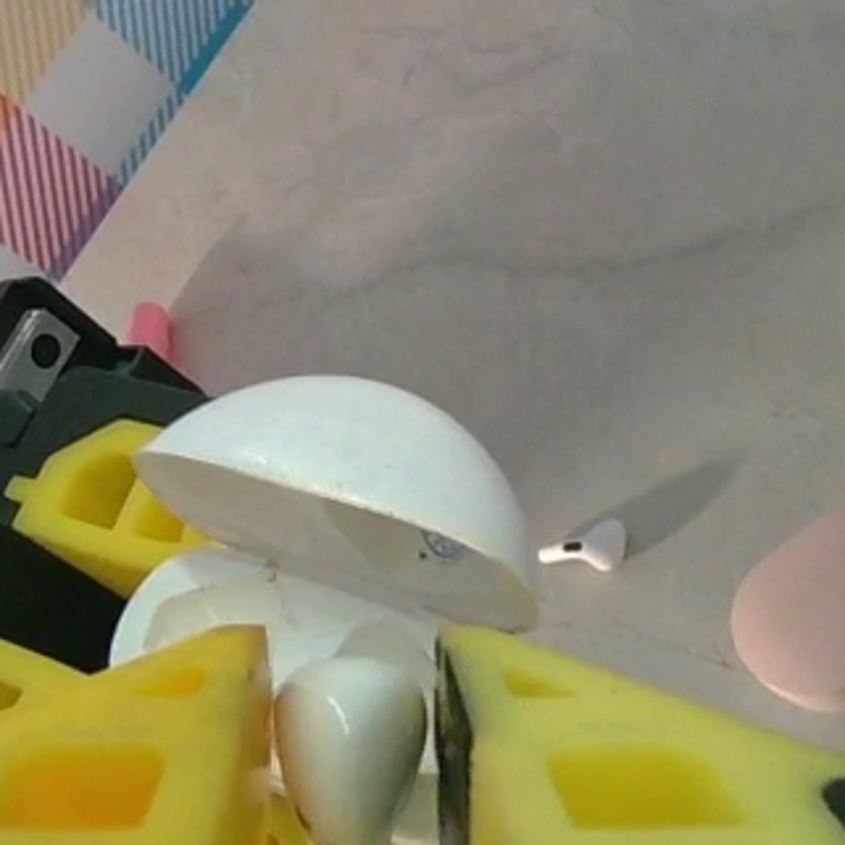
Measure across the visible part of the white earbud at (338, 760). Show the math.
Actual span ~ 1.2 cm
Edge pixels: (280, 760), (419, 760)
Span in pixels = 419 - 280 = 139 px
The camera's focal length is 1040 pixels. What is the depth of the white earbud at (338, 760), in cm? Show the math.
Depth = focal length * actual span / span in pixels = 1040 * 1.2 / 139 = 9.0 cm
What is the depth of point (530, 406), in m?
0.398
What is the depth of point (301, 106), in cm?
63.2
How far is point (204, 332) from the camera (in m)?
0.571
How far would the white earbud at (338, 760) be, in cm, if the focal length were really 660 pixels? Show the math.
Depth = focal length * actual span / span in pixels = 660 * 1.2 / 139 = 5.7 cm
